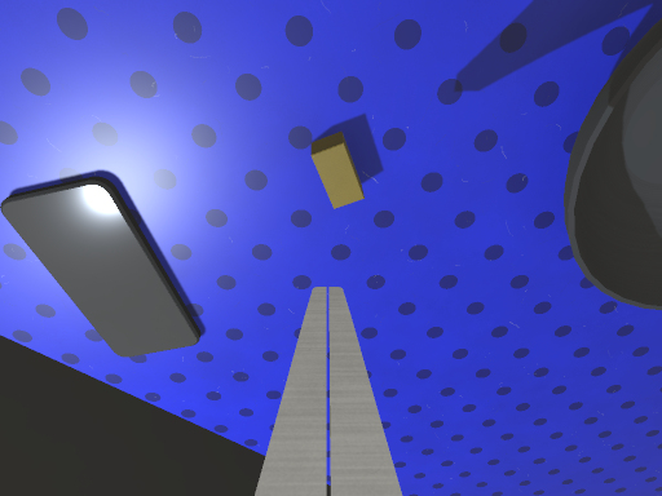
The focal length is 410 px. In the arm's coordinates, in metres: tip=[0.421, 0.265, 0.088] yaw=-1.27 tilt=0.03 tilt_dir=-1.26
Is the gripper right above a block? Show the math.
Block: pixel (336, 169)
Where the gripper would land: (321, 181)
Gap right in the image ≈ 0.008 m
Gap up in the image ≈ 0.016 m
Image right, in the arm's axes = (cos(yaw), sin(yaw)) = (cos(-1.27), sin(-1.27)) = (0.296, -0.955)
Image up, in the arm's axes = (-sin(yaw), cos(yaw)) = (0.955, 0.296)
Move = gap right · image right + gap up · image up = 0.008 · (0.296, -0.955) + 0.016 · (0.955, 0.296) = (0.018, -0.003) m
Target = tip + move = (0.421, 0.265) + (0.018, -0.003) = (0.439, 0.262) m
Distance to move = √(0.018² + (-0.003)²) = 0.018 m
Lined up (within 0.02 m)? 0.018 < 0.02, so yes
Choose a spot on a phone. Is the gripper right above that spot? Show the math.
Phone: pixel (104, 264)
Where the gripper would land: (321, 181)
Gap right in the image ≈ -0.141 m
Gap up in the image ≈ -0.052 m
Image right, in the arm's axes = (cos(yaw), sin(yaw)) = (cos(-1.27), sin(-1.27)) = (0.296, -0.955)
Image up, in the arm's axes = (-sin(yaw), cos(yaw)) = (0.955, 0.296)
Move = gap right · image right + gap up · image up = -0.141 · (0.296, -0.955) + (-0.052) · (0.955, 0.296) = (-0.091, 0.119) m
Target = tip + move = (0.421, 0.265) + (-0.091, 0.119) = (0.330, 0.384) m
Distance to move = √((-0.091)² + 0.119²) = 0.150 m
Lined up (within 0.02 m)? 0.150 ≥ 0.02, so no
